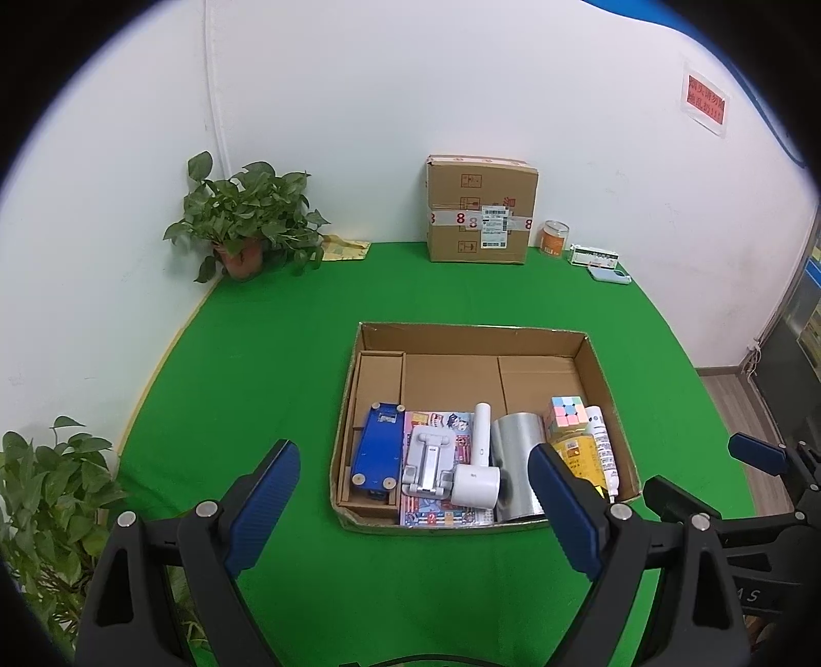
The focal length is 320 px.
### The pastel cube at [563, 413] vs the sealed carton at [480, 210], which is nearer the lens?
pastel cube

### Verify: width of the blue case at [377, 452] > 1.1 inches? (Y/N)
Y

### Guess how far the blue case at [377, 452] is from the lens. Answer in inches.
16.6

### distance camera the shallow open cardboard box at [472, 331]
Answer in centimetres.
56.7

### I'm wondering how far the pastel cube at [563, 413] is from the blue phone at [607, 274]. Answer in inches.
25.8

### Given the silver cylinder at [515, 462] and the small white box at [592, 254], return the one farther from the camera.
small white box

